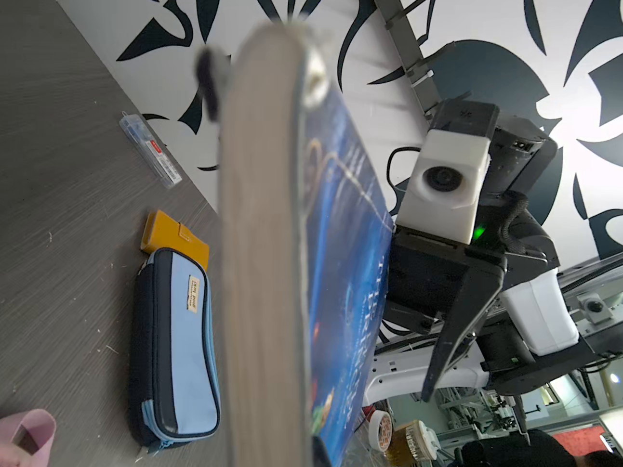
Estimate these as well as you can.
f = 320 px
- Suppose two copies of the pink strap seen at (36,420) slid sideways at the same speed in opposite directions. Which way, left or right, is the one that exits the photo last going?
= right
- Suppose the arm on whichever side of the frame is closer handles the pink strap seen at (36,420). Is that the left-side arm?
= yes
